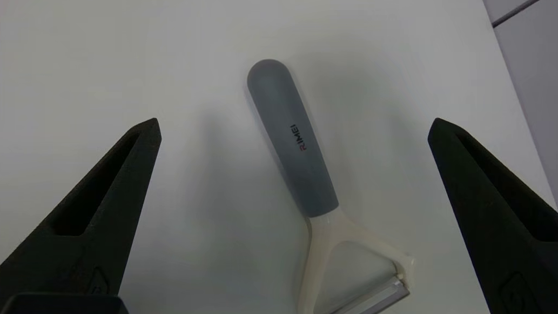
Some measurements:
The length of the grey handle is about 10.9 cm.
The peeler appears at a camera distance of 24.6 cm.
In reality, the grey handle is 2.7 cm wide.
